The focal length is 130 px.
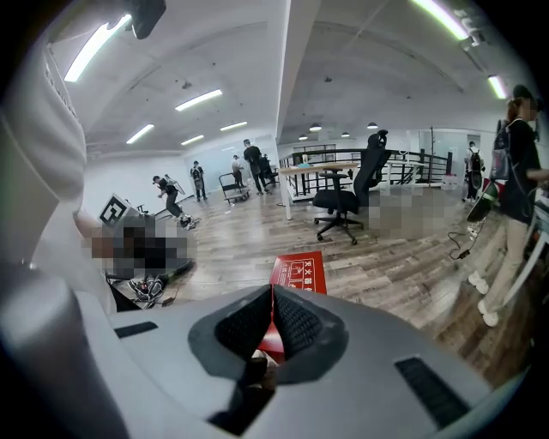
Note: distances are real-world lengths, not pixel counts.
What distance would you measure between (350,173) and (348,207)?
157.1 centimetres

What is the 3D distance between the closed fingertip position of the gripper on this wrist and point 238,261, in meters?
1.362

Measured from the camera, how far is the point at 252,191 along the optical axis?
4.549 metres

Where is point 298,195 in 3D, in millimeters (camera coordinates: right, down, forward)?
(570, -624, 2807)

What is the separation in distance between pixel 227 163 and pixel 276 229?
4.758 metres

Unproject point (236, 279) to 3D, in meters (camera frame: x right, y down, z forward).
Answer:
(-0.347, 0.527, 1.148)

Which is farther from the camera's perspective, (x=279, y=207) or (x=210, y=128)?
(x=210, y=128)

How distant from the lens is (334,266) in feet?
3.549

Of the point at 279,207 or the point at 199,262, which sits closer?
the point at 199,262

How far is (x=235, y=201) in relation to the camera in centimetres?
370.7

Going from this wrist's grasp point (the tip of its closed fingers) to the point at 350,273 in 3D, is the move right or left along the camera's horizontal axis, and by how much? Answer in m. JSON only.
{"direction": "right", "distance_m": 0.661}

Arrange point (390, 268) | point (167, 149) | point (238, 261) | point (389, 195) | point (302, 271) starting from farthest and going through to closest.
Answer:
point (167, 149) > point (389, 195) > point (238, 261) > point (390, 268) > point (302, 271)

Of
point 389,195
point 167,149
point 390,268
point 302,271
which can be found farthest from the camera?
point 167,149

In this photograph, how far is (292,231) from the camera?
5.726 ft

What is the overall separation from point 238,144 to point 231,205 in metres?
3.343

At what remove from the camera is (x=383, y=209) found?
1.813 meters

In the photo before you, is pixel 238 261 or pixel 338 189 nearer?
pixel 338 189

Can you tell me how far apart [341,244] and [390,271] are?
0.557 meters

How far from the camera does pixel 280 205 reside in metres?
2.735

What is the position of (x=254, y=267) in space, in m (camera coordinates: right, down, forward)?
(-0.188, 0.439, 1.255)

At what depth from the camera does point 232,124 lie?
4498 mm

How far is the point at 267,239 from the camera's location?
165.8 cm

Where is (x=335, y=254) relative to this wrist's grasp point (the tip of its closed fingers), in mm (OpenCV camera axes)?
(634, 258, 1103)

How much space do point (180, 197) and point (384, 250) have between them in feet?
21.021

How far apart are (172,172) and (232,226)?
4867mm

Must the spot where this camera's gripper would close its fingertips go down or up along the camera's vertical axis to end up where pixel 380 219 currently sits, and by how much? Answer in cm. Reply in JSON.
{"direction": "up", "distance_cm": 10.2}

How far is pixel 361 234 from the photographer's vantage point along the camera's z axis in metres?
1.396
